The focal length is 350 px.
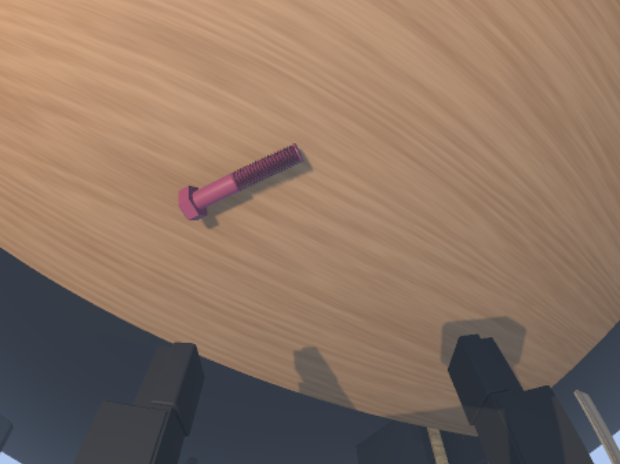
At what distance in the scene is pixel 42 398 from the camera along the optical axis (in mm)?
1480

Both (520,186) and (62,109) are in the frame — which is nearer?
(62,109)

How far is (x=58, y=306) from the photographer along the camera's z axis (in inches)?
44.10

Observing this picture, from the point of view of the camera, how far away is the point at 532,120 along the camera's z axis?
0.608 ft

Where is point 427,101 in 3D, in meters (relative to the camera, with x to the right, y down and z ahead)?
(0.068, -0.075, 0.181)

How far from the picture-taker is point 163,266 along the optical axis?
228 mm

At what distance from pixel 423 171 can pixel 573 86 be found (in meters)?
0.130

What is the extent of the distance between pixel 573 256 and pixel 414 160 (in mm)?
181

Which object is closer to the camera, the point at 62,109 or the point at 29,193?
the point at 62,109

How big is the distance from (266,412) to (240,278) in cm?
144.1

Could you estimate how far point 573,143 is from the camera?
0.629ft

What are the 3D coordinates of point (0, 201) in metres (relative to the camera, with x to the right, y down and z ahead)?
(-0.246, -0.025, 0.197)

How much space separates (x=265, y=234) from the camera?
0.717ft

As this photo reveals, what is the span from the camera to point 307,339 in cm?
26.3

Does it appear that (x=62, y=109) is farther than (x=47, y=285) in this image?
No

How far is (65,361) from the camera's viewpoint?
50.62 inches

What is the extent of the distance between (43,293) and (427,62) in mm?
1507

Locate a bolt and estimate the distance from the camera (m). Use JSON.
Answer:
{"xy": [234, 182], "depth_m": 0.186}
